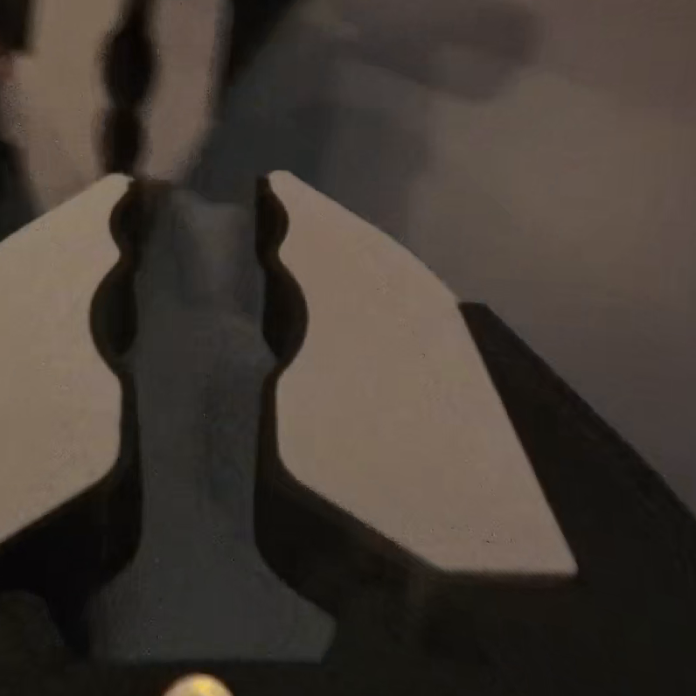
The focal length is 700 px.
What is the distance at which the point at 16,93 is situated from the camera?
16.4cm

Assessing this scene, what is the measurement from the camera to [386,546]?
0.234 ft

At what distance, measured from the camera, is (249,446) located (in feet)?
0.85

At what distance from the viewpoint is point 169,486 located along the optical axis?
0.27 metres

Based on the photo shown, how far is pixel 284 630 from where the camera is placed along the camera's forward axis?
246 mm

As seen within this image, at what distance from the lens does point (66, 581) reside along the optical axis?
0.07 meters

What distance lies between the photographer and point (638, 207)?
9.07 inches
